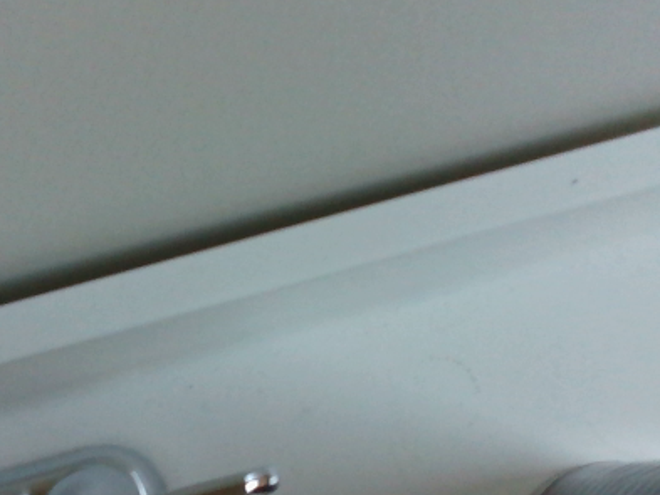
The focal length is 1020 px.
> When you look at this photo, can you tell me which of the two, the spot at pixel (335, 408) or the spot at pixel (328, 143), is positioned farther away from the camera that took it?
spot at pixel (335, 408)
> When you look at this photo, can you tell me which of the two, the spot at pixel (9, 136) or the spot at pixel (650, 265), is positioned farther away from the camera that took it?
spot at pixel (650, 265)
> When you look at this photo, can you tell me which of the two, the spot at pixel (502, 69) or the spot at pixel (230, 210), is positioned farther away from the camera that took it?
spot at pixel (230, 210)
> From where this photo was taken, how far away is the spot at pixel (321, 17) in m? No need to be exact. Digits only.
0.24
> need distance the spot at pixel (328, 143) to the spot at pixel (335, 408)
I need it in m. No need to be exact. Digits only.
0.11
